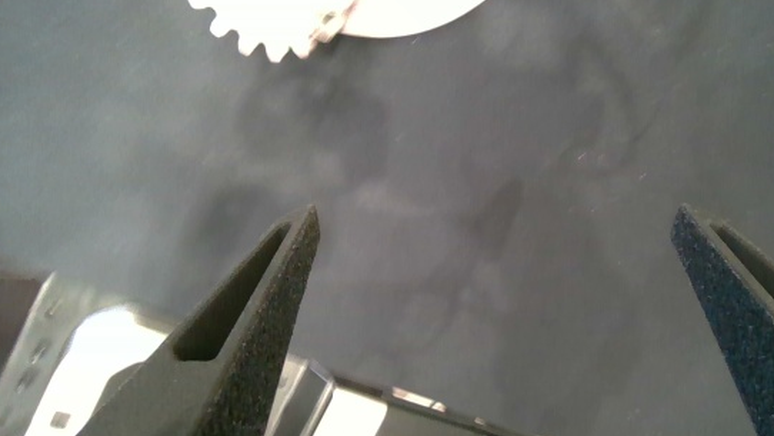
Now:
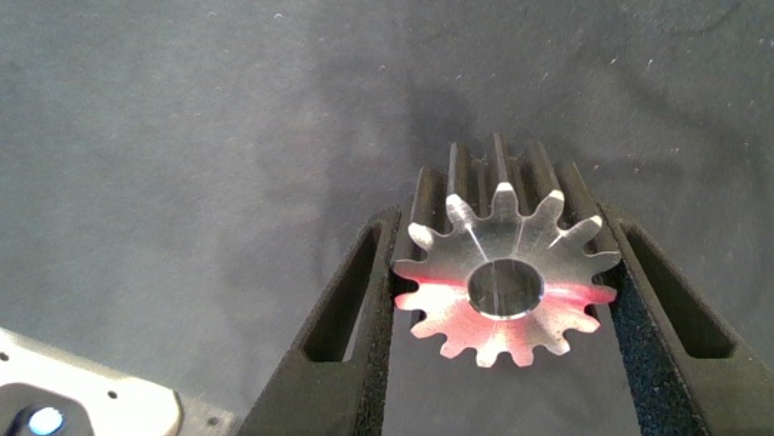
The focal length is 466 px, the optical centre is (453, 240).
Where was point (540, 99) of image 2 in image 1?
[540, 175]
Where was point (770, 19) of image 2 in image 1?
[659, 136]
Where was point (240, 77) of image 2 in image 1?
[370, 167]
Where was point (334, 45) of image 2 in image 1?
[428, 150]
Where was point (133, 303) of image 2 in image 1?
hidden
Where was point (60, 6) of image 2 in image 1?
[271, 133]
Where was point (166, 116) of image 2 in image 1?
[320, 187]
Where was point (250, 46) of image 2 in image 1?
[379, 151]
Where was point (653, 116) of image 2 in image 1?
[601, 182]
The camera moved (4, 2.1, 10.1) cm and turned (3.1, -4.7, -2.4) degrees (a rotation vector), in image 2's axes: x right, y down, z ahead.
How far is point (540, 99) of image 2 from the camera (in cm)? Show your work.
Match in image 1: (540, 175)
Lens distortion: small
Without the rotation = (540, 175) rotated by (-3.1, 4.7, 2.4) degrees = (582, 204)
Parallax in y = 204 − 99 = 105 px
Pixels from centre = 204 − 240 = -36 px
Depth = (focal length × move down − pixels from centre × move ahead) ÷ parallax = (466 × 2.1 − (-36) × 10.1) ÷ 105 = (978.6 − (-363.6)) ÷ 105 = 1342.2 ÷ 105 = 12.8 cm
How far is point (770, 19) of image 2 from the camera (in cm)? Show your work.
Match in image 1: (659, 136)
Lens distortion: small
Without the rotation = (659, 136) rotated by (-3.1, 4.7, 2.4) degrees = (708, 168)
Parallax in y = 168 − 19 = 149 px
Pixels from centre = 168 − 240 = -72 px
Depth = (focal length × move down − pixels from centre × move ahead) ÷ parallax = (466 × 2.1 − (-72) × 10.1) ÷ 149 = (978.6 − (-727.2)) ÷ 149 = 1705.8 ÷ 149 = 11.4 cm
